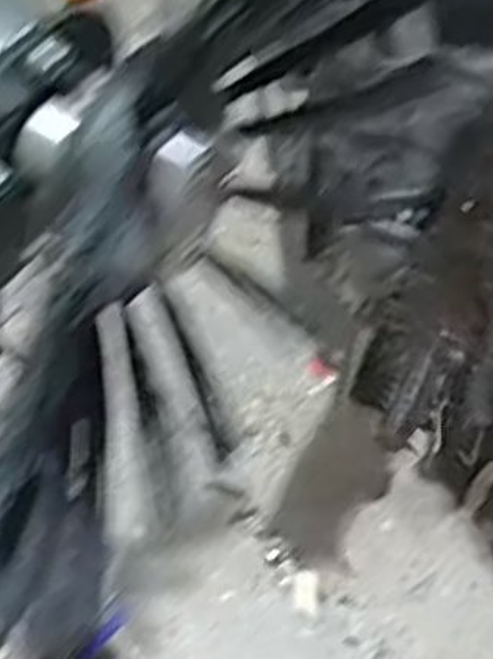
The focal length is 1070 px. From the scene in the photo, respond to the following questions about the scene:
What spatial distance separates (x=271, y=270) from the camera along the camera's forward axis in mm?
876

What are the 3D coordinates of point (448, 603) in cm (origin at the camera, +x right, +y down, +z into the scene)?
(14.5, 19.7, 76.5)

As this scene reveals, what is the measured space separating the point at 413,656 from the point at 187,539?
18.1 cm

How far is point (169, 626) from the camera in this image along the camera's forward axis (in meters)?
0.736

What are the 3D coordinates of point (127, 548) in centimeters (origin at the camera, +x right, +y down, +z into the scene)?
(-8.5, 15.7, 75.3)

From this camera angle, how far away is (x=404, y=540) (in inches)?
30.95

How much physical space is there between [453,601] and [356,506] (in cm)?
9.7

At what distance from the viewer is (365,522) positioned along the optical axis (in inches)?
31.19

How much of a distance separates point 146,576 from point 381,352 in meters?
0.306

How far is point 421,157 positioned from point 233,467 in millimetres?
262

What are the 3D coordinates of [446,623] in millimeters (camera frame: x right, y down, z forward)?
(142, 210, 758)

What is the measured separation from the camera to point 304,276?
87.4 cm

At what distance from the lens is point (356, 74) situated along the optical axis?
758 millimetres

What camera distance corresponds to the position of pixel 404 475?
0.810 m

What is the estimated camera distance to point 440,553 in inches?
30.82

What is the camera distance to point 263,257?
2.878ft

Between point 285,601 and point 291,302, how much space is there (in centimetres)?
24.3

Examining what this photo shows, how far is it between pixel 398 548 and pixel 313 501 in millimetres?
70
